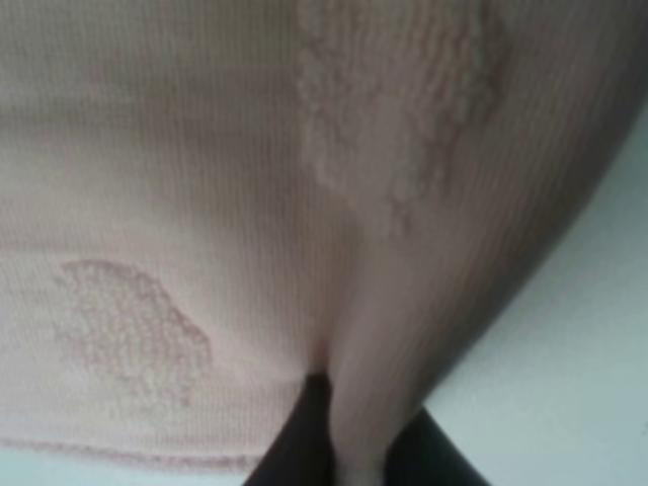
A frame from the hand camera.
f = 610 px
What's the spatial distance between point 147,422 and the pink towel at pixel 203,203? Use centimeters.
5.2 centimetres
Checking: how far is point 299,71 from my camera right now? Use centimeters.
8.6 centimetres
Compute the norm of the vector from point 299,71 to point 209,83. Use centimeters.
1.3 centimetres
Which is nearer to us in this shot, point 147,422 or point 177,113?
point 177,113
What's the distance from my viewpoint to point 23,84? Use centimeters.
9.0 centimetres
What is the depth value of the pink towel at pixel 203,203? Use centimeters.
9.6 centimetres
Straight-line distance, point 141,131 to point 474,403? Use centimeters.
7.5 centimetres
